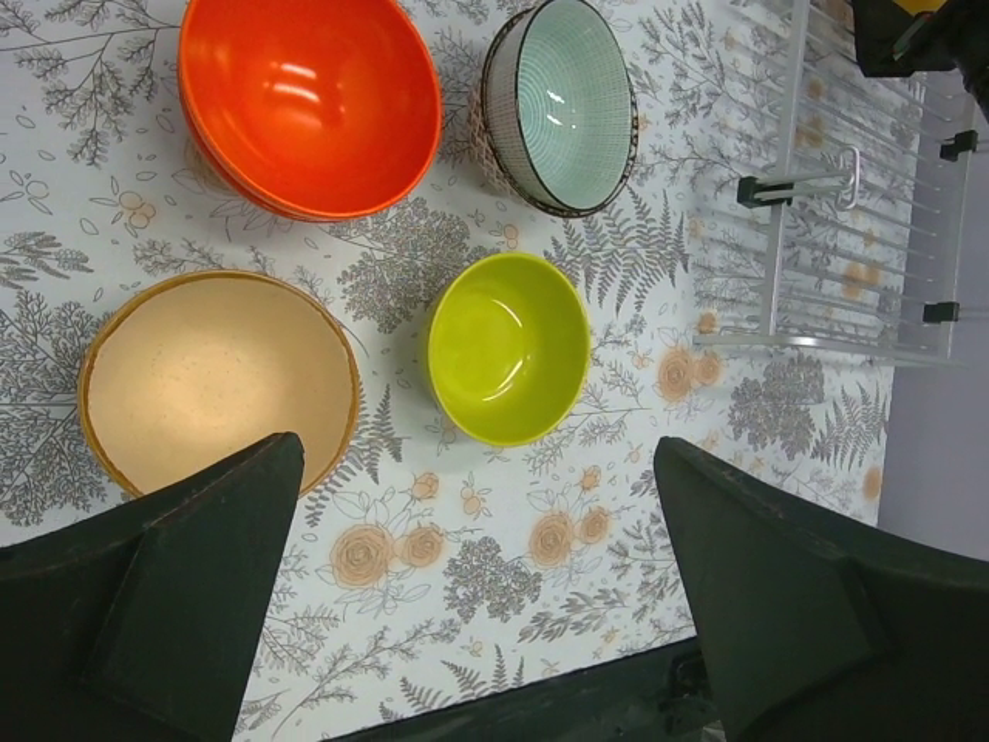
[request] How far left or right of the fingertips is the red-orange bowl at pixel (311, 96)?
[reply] 8.0 centimetres to the left
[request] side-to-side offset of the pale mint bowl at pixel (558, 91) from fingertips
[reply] 4.5 centimetres to the right
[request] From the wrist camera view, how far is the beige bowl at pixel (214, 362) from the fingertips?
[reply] 20.8 centimetres
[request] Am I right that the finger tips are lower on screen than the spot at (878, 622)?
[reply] no
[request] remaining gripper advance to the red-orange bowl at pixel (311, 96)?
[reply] 20.0 centimetres
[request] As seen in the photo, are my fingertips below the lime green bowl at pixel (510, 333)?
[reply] yes
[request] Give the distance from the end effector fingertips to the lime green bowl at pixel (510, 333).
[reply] 25.7 centimetres
